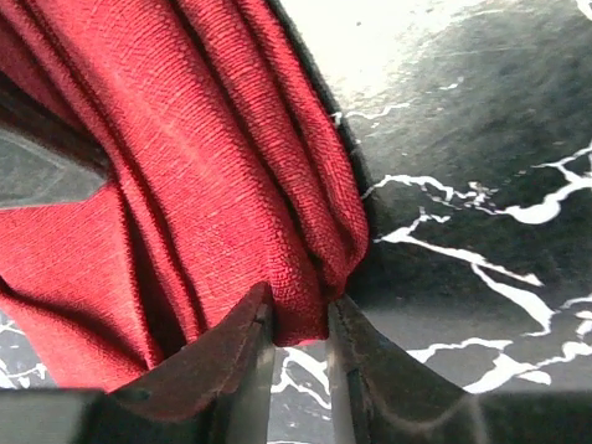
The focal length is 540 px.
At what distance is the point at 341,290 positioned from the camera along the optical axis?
0.137 m

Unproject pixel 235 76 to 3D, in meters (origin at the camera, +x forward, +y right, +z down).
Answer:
(0.126, -0.014, -0.034)

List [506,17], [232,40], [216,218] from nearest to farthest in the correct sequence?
[506,17]
[232,40]
[216,218]

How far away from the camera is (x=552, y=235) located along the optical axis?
4.31 inches

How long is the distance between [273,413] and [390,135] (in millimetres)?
120

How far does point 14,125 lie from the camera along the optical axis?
5.30 inches

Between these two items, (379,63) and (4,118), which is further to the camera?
(4,118)

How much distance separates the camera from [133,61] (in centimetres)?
13.1

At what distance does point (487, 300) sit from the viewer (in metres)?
0.125

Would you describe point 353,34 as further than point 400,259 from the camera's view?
No

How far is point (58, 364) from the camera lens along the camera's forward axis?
0.192 meters

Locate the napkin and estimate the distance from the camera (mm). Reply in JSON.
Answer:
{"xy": [202, 151], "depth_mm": 134}

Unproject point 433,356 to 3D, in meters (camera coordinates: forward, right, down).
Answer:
(0.142, 0.037, 0.036)

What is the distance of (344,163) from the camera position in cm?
12.5

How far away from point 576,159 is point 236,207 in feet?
0.256

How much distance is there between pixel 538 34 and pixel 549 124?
0.055 feet

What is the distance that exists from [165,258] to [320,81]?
0.239ft

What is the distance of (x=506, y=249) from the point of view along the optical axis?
0.382 ft
